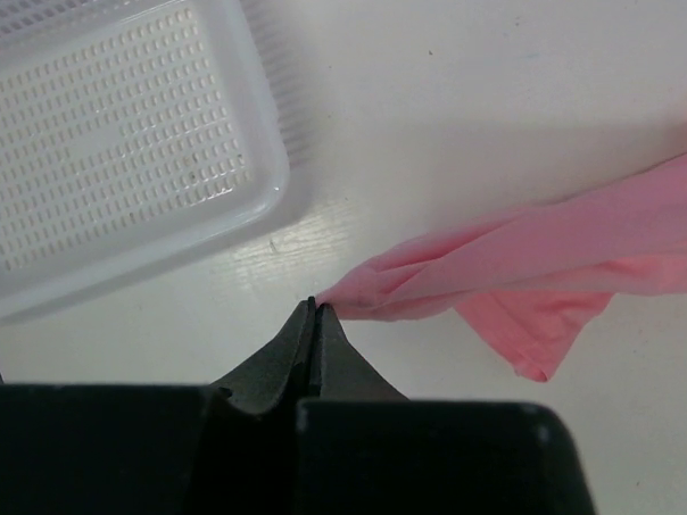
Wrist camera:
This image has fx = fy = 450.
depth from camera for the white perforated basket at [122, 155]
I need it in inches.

About 16.3 inches.

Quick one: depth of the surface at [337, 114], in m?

About 0.408 metres.

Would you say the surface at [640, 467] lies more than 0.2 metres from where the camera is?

Yes.

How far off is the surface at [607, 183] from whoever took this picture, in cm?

About 40.3 centimetres.

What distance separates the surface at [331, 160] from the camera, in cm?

About 41.0 centimetres.

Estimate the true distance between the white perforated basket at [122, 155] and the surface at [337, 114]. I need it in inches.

About 8.1 inches.

